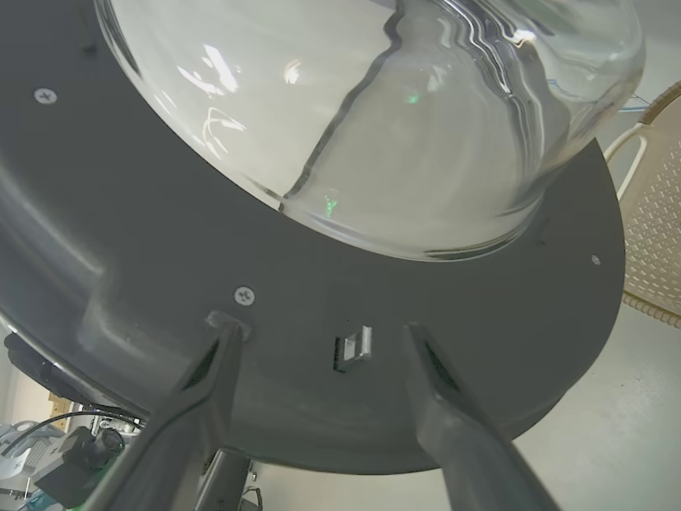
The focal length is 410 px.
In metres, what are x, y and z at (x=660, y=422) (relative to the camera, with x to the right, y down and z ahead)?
(0.337, 0.176, 0.435)

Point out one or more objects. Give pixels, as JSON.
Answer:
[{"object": "door", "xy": [112, 220]}]

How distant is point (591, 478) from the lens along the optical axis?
488 mm

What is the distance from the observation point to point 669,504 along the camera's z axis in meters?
0.403

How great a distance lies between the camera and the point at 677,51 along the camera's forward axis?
0.411 m

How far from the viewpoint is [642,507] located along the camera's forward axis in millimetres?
424

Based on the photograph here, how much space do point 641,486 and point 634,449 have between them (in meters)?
0.037

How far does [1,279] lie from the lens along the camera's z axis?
0.360 feet

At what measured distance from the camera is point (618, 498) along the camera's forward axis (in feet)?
1.472

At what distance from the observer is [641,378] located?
0.467m

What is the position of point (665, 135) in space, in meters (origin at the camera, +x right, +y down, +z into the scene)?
(0.311, -0.115, 0.406)

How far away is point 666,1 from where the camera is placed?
13.43 inches
